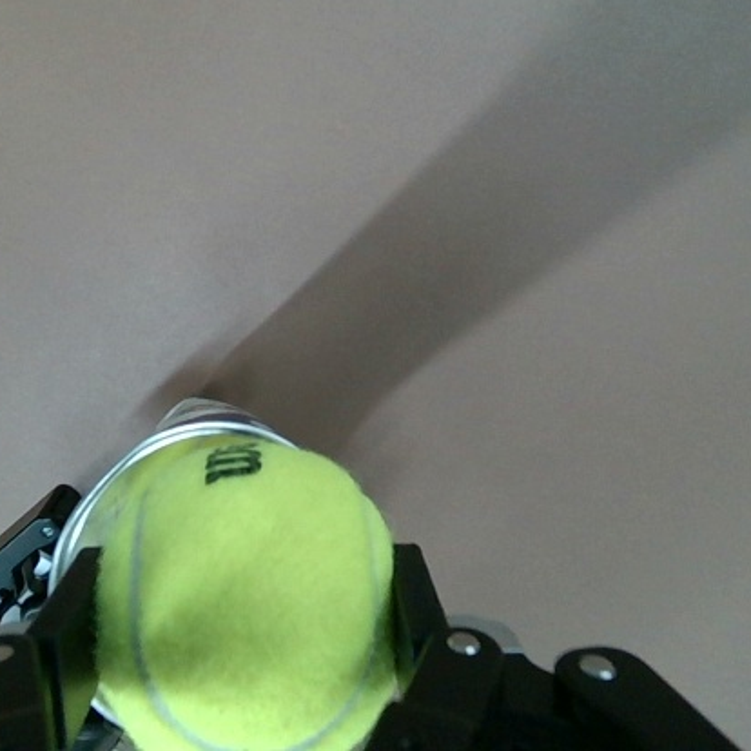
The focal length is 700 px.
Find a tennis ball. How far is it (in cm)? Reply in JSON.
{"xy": [245, 574], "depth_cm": 12.4}
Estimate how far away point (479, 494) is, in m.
0.369
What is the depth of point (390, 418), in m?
0.366
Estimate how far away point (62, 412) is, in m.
0.414
